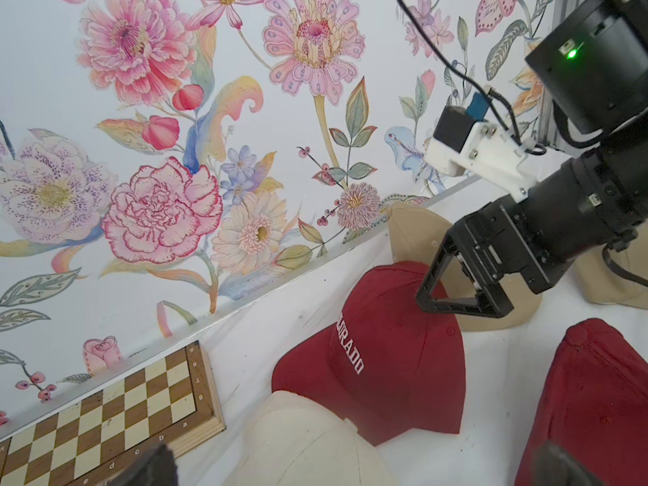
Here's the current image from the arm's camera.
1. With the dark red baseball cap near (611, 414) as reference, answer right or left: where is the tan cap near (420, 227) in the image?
left
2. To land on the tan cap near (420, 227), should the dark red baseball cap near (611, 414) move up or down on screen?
up
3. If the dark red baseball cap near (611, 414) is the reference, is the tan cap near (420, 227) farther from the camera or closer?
farther
